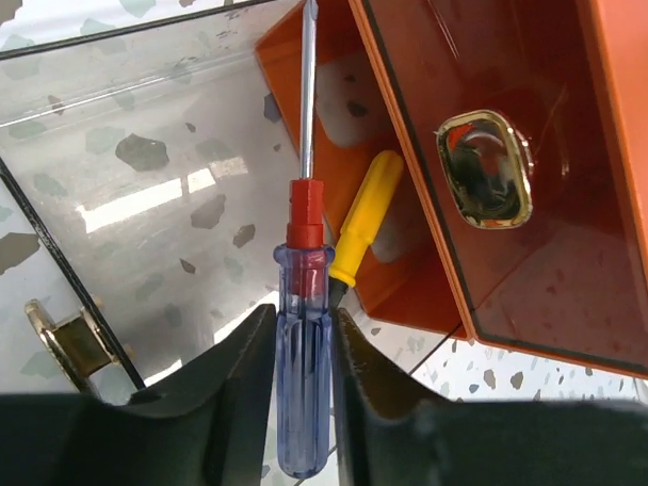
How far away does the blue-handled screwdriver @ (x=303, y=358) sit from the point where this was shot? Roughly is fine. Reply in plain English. The blue-handled screwdriver @ (x=303, y=358) sits about 0.13 m away.
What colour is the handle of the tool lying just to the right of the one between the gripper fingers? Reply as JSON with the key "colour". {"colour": "yellow"}
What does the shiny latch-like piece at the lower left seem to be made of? It seems to be made of shiny metal.
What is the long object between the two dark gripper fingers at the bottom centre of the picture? a screwdriver
